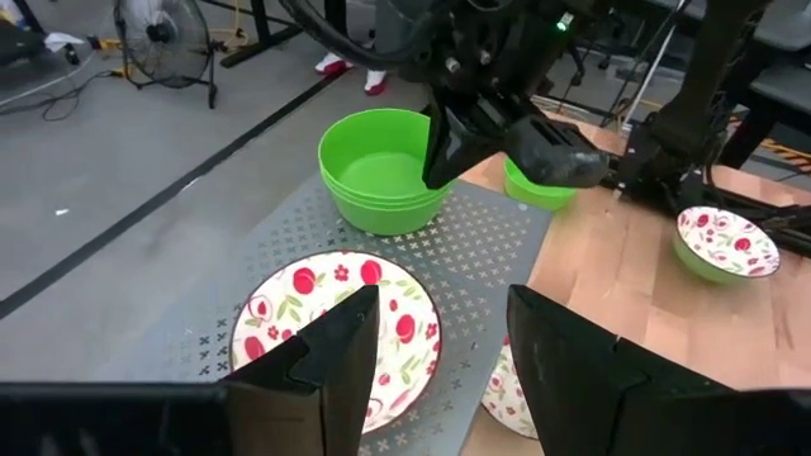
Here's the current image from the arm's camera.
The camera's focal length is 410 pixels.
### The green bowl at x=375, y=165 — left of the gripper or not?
Yes.

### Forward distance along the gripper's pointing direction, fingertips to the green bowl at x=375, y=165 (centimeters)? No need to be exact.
I'd say 30 cm.

